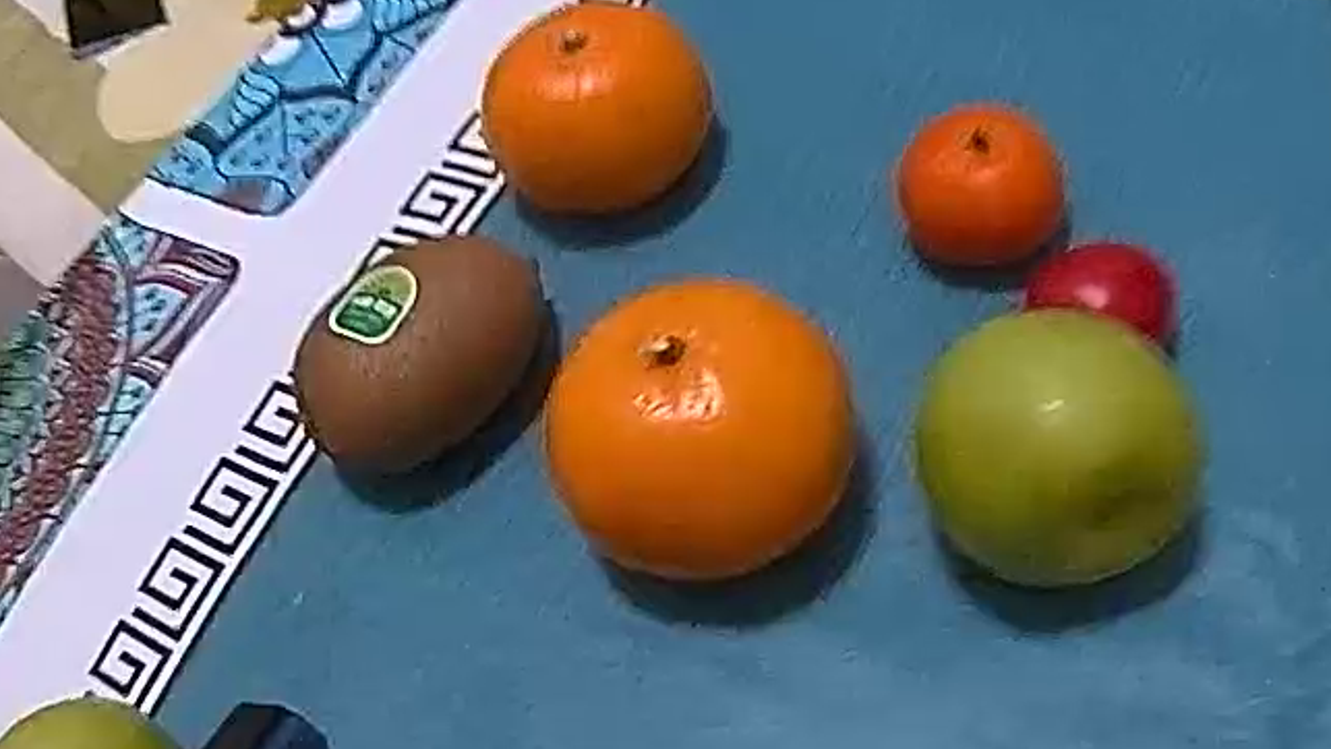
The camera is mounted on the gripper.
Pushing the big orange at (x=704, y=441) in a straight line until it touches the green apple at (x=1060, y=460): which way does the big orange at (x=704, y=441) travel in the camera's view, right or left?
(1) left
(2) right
2
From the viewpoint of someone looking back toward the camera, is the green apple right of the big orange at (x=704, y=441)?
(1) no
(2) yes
1
